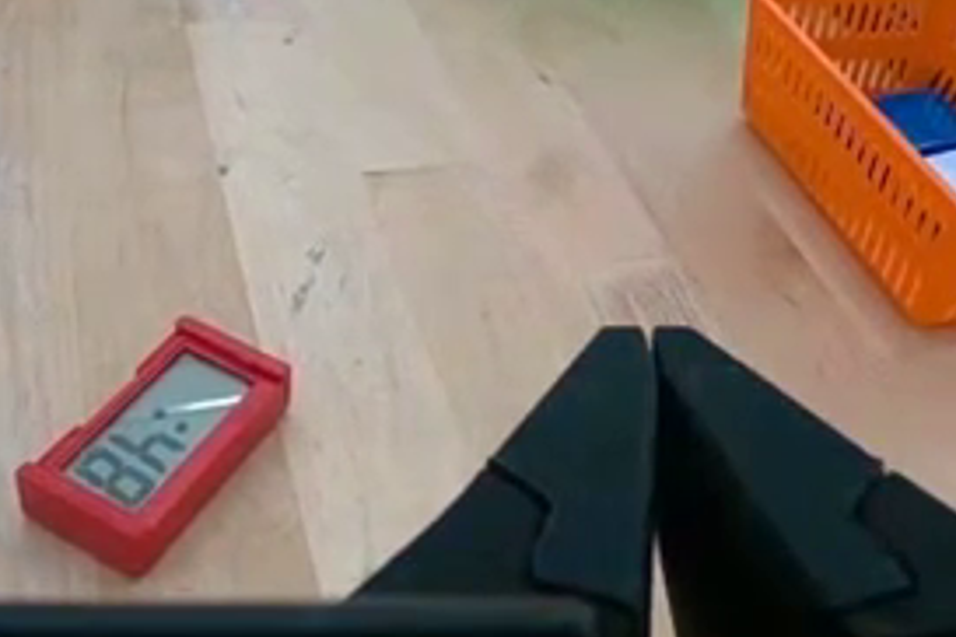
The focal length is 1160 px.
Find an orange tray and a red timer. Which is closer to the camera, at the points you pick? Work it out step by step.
Orange tray: pixel (866, 33), depth ≈ 46.6 cm
Red timer: pixel (120, 484), depth ≈ 26.5 cm
Comparison: 26.5 < 46.6
Closer: red timer
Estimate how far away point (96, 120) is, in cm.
38.6
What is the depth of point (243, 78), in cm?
42.0
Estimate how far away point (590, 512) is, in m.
0.070
